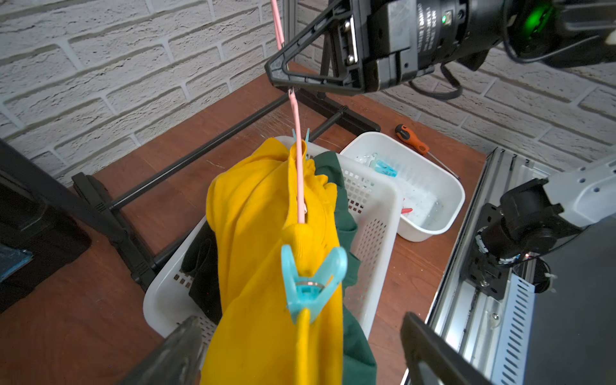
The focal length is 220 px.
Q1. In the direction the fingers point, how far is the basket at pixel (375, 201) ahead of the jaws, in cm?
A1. 29.9 centimetres

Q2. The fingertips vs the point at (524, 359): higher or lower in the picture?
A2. Higher

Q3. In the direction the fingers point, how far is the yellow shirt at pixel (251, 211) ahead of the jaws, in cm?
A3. 17.0 centimetres

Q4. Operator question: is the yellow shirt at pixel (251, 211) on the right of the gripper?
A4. No

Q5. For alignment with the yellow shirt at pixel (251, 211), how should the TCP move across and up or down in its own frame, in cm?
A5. Left by 6.4 centimetres; down by 4.7 centimetres

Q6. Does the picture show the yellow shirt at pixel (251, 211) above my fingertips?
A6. Yes

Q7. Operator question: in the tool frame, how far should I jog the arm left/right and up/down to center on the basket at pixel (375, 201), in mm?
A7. Right by 136 millimetres; down by 100 millimetres

